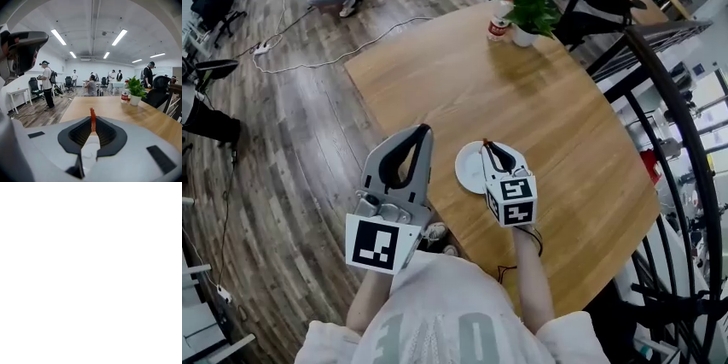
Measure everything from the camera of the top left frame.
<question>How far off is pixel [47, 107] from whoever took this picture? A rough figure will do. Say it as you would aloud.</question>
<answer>One hundred seventy-seven centimetres</answer>
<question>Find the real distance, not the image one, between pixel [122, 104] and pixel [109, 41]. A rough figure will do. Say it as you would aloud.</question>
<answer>Four hundred thirty-six centimetres</answer>
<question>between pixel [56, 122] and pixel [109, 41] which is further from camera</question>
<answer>Pixel [109, 41]</answer>
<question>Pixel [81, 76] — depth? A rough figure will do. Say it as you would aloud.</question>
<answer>Five hundred ninety-one centimetres</answer>
